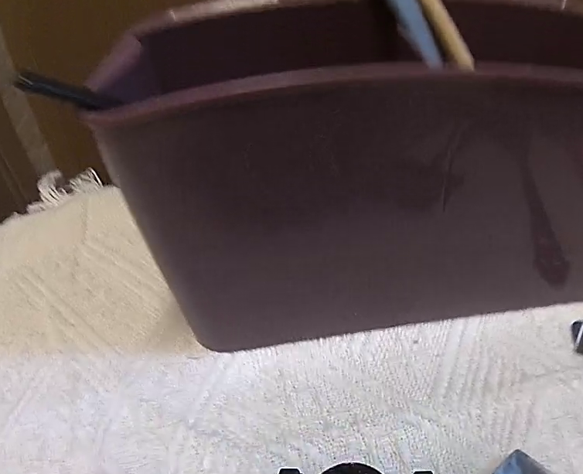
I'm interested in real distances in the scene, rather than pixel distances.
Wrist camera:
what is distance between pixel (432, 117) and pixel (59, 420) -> 17 centimeters.
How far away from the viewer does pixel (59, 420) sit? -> 17 centimeters.
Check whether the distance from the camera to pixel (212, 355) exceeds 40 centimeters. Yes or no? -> No.
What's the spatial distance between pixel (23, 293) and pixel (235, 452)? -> 15 centimeters.
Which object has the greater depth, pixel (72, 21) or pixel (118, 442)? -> Pixel (72, 21).
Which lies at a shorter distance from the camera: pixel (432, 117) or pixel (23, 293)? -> Pixel (432, 117).
